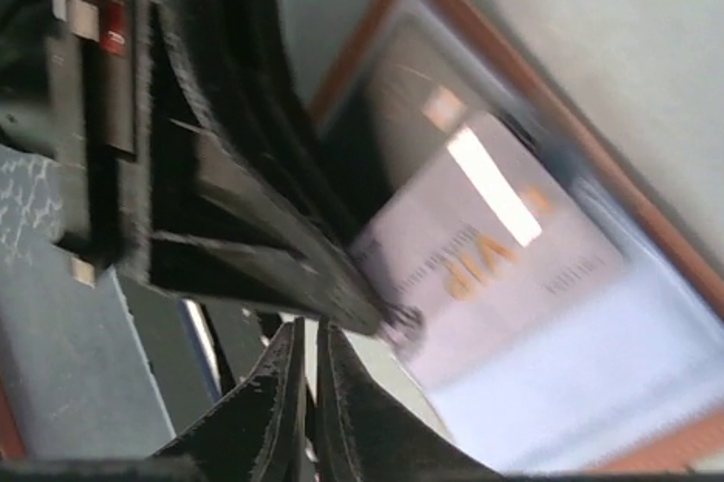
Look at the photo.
Question: To open up space between the gripper and the pale card near (498, 252), which way should the gripper move sideways?
Answer: left

Question: Is the gripper's fingertip position past the pale card near (498, 252) after moving 5.4 cm forward? True or false?
Answer: true

